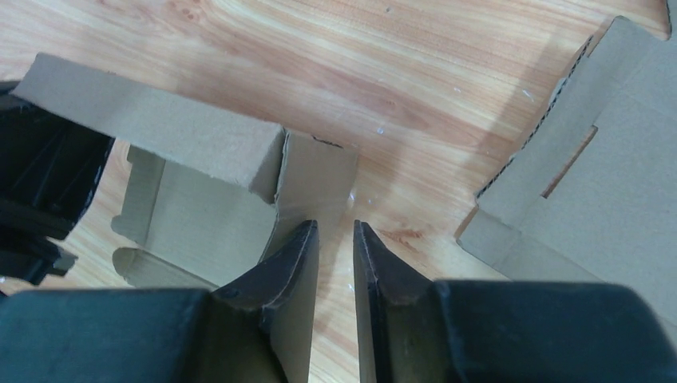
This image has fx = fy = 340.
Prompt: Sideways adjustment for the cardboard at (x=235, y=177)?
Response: Left: 2.5cm

